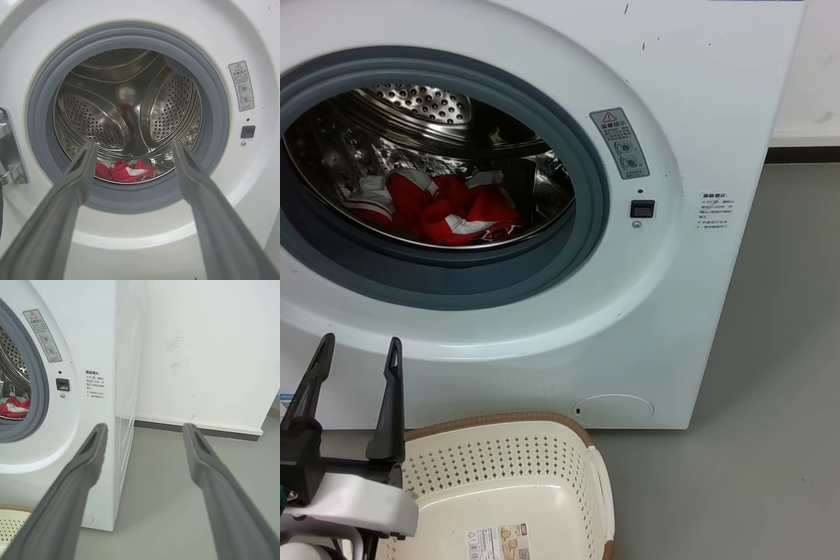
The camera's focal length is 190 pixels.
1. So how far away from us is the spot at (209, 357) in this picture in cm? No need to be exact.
85
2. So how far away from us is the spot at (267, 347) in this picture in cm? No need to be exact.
81
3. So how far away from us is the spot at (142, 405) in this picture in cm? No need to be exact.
102
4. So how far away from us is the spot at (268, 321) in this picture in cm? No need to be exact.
76
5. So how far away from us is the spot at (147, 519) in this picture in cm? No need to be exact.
64
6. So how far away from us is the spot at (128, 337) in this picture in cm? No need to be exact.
38
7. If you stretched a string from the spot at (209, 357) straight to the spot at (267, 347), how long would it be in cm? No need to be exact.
25
